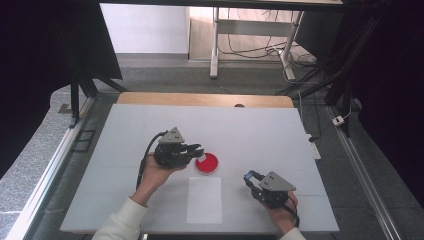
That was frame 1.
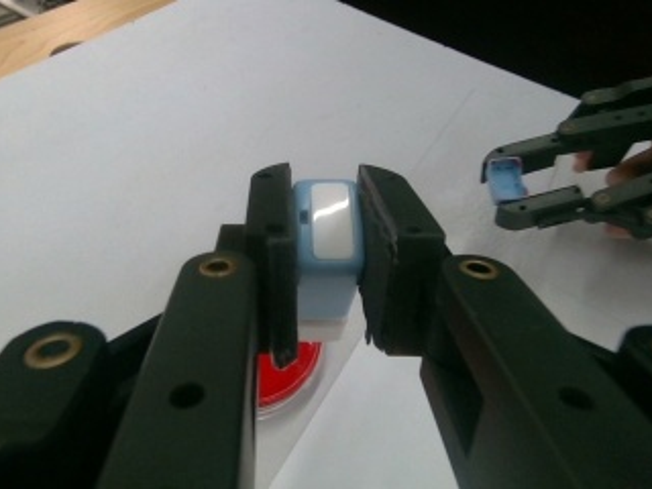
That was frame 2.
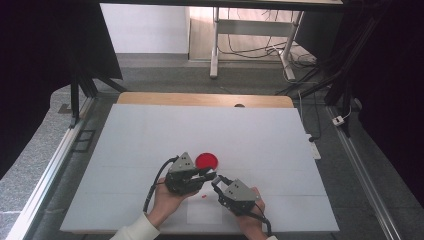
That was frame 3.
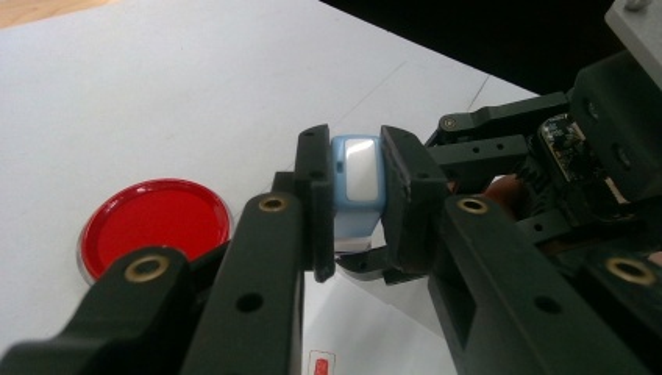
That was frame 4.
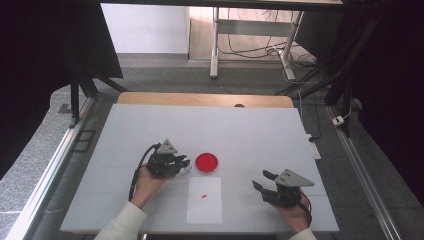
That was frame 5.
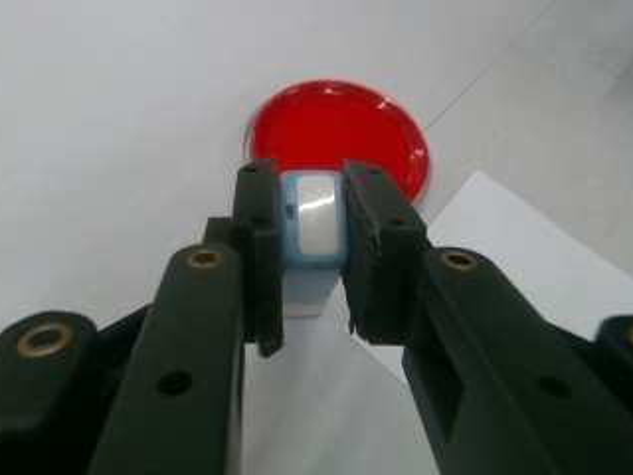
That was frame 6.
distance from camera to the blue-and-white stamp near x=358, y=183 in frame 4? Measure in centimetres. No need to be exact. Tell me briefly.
Looks like 11 centimeters.
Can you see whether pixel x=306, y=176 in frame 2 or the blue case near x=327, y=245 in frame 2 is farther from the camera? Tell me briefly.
Pixel x=306, y=176 in frame 2 lies farther out.
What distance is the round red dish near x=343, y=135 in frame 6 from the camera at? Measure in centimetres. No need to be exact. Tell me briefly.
Approximately 19 centimeters.
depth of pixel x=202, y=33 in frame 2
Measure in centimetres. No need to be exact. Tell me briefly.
I'd estimate 40 centimeters.
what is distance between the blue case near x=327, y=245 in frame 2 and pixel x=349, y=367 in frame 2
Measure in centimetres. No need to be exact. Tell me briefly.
I get 14 centimeters.
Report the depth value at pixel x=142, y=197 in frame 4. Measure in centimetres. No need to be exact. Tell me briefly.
Looks like 20 centimeters.
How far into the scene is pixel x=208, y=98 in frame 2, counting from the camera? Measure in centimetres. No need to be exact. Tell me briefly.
Roughly 35 centimeters.
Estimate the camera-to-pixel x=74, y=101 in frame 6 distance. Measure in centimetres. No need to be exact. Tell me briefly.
19 centimeters, roughly.
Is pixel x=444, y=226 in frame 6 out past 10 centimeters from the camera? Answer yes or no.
Yes
